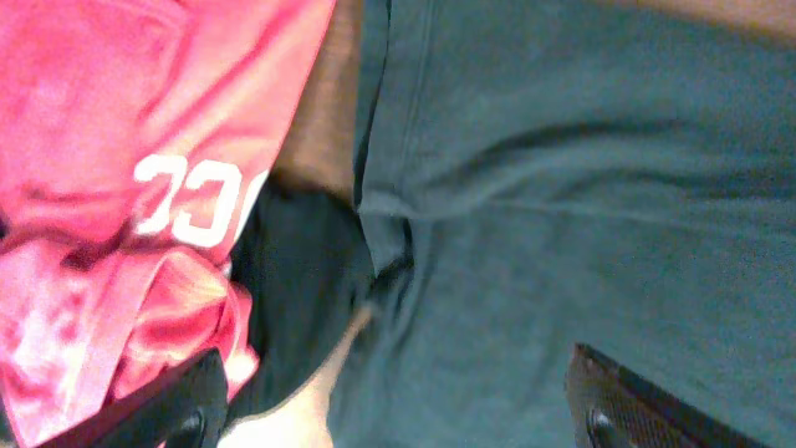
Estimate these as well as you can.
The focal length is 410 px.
Input: Quick check: fingertips to the dark cloth located at (302, 268), along the approach axis, how far?
Output: 15.7cm
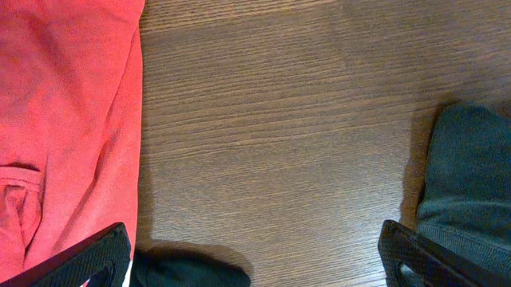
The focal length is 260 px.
Input: Quick check: fingertips to the cloth located at (72, 51), along the approach axis, how far?
Output: 13.2cm
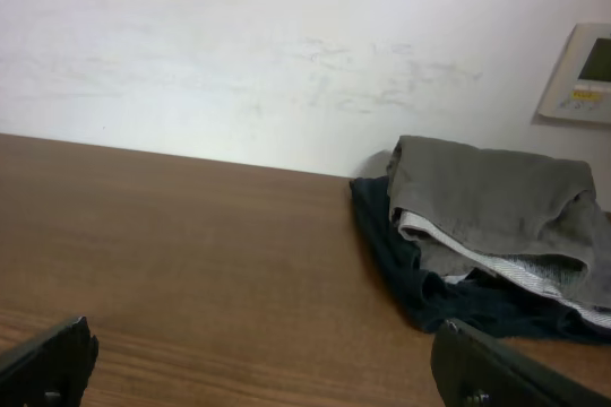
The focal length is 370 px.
Input: Quick check: fingertips to the cloth located at (504, 310), along the approach axis, how far?
Output: 19.4cm
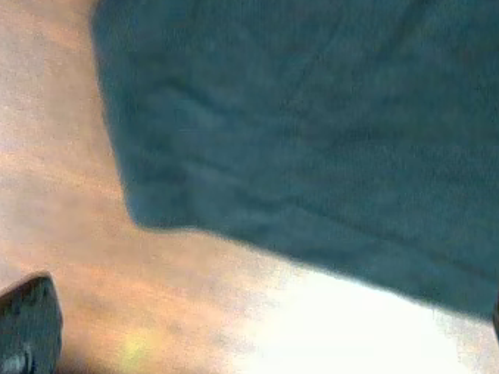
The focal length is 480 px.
Input: Quick check: fingertips to the cloth located at (424, 47), along the approach axis, how far?
Output: 18.0cm
